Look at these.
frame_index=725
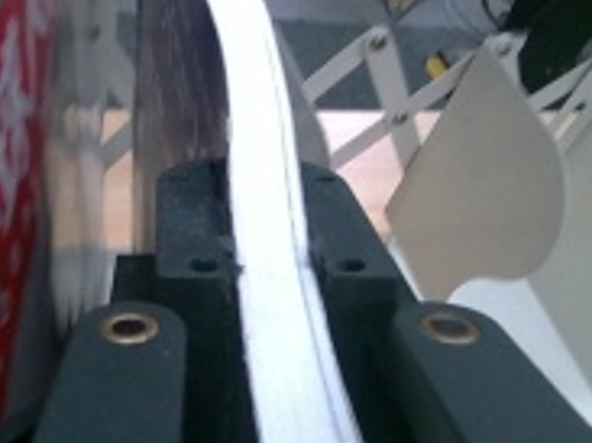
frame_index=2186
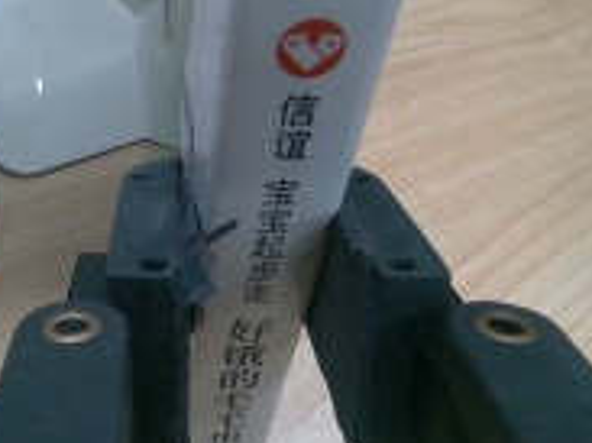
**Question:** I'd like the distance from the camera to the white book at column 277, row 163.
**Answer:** roughly 7.8 centimetres

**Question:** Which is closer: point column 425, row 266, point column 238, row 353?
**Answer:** point column 425, row 266

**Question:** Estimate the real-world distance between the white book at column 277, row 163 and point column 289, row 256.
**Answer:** roughly 1.5 centimetres

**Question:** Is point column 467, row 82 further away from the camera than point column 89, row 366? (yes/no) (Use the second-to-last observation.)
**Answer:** yes

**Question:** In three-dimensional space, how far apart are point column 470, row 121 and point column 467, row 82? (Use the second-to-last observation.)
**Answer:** roughly 2.0 centimetres

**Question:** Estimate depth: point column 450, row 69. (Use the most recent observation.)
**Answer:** roughly 30.5 centimetres

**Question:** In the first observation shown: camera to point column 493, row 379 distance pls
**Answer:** roughly 6.7 centimetres

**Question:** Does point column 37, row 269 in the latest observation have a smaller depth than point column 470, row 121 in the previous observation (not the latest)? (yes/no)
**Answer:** yes

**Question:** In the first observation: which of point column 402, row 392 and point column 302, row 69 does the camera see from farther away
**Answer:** point column 302, row 69

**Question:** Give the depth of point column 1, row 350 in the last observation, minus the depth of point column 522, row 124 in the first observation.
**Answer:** -17.0 centimetres

